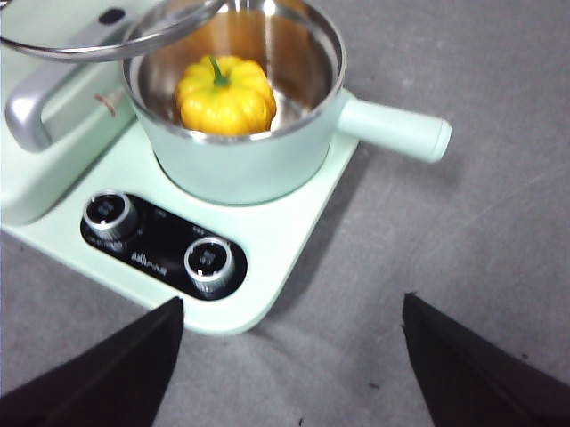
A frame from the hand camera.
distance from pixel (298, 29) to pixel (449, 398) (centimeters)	28.9
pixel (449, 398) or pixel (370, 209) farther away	pixel (370, 209)
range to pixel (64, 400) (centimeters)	7.1
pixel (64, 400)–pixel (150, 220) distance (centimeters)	25.0
